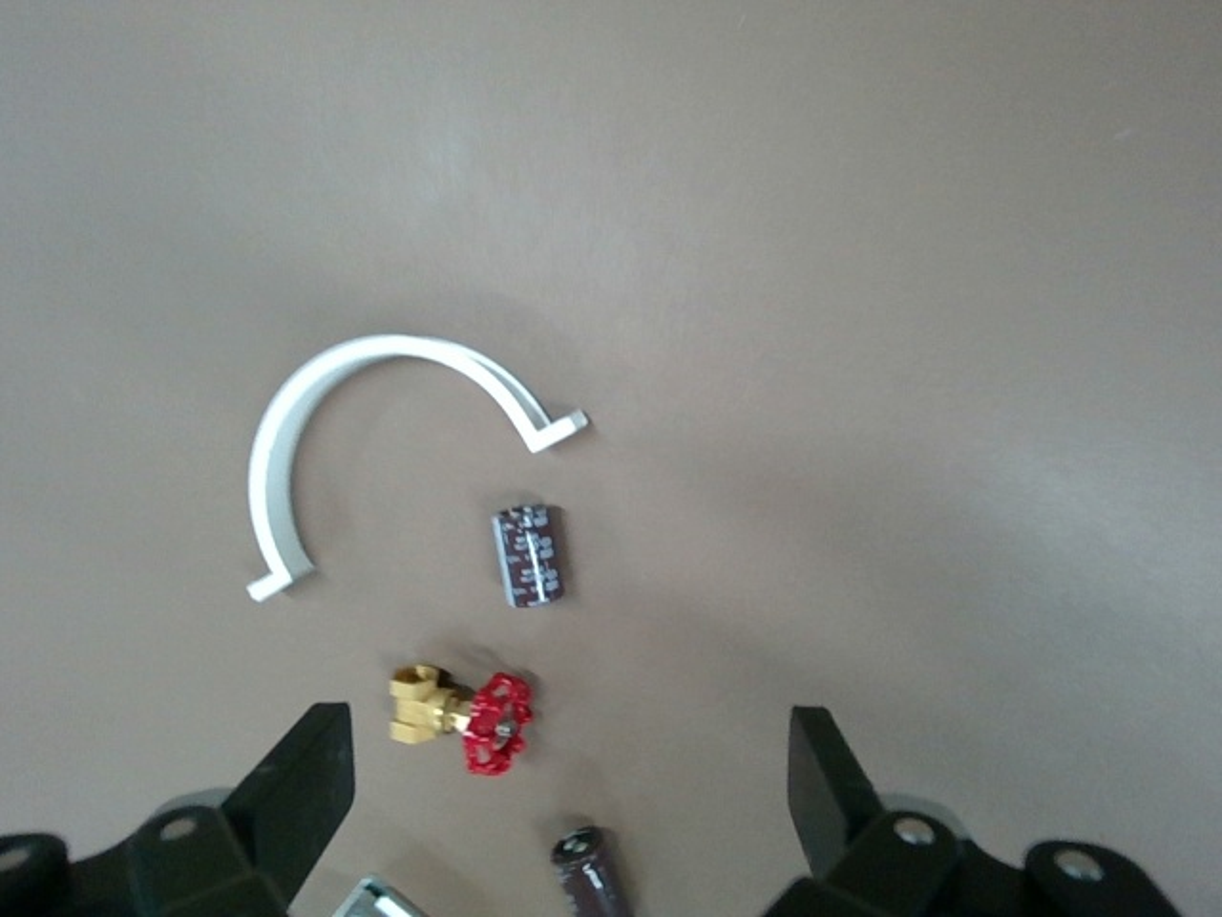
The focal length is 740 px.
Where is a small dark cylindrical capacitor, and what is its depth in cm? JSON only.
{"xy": [531, 554], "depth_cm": 36.3}
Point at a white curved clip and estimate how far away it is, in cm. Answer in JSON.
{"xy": [302, 394], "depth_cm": 37.3}
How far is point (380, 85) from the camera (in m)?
0.364
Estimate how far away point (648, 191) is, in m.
0.355
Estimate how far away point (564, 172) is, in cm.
35.9
